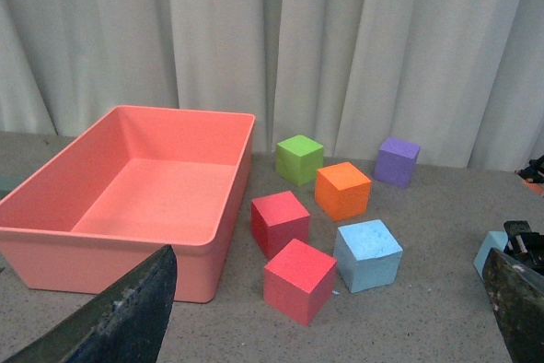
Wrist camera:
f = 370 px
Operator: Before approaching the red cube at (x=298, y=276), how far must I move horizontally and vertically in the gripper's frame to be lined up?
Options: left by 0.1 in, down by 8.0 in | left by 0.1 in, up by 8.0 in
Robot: left by 0.1 in, down by 8.0 in
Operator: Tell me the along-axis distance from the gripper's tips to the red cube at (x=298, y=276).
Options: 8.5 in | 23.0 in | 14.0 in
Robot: 8.5 in
